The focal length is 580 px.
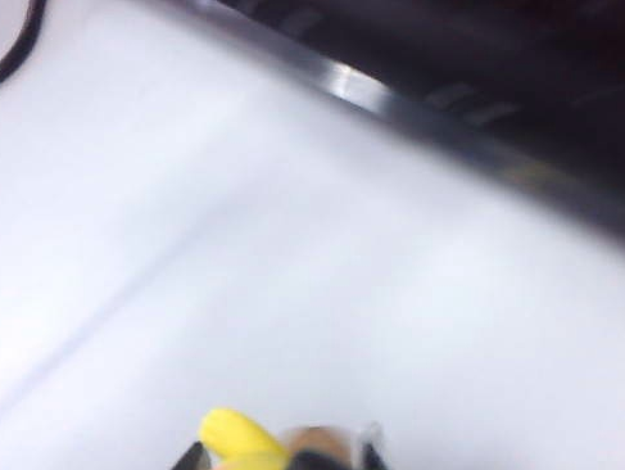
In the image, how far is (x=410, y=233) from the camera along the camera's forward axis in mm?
150

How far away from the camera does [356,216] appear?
0.153m

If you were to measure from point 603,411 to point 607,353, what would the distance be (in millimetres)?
13

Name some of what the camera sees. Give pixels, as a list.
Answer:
- brownish coin (318, 441)

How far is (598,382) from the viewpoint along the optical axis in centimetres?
13.1

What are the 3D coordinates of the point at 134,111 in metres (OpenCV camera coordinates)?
(-0.052, -0.037, 0.174)

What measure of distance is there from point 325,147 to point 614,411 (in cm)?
9.6

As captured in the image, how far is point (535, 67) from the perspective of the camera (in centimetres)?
12.4

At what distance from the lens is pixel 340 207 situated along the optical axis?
155 mm

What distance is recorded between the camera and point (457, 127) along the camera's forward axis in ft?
0.452

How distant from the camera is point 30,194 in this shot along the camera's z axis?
166 millimetres

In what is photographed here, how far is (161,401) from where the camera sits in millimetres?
140

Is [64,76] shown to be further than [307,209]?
Yes

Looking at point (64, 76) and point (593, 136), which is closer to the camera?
point (593, 136)

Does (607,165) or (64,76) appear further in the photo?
(64,76)

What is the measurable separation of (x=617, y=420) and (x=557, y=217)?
0.050 m

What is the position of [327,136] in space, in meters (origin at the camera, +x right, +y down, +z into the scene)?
(0.004, -0.028, 0.164)
